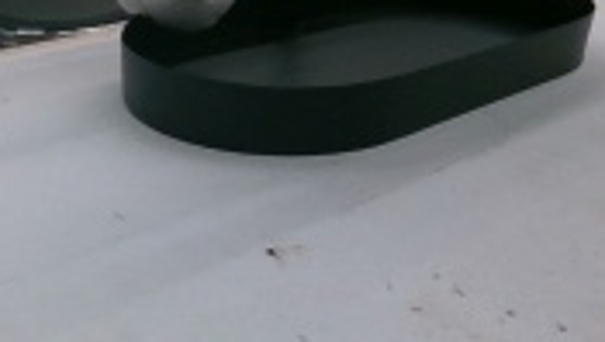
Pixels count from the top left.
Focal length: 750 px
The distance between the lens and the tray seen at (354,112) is 31.0 cm.
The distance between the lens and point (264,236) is 25.3 cm.
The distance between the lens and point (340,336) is 20.7 cm.
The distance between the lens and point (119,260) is 23.3 cm.
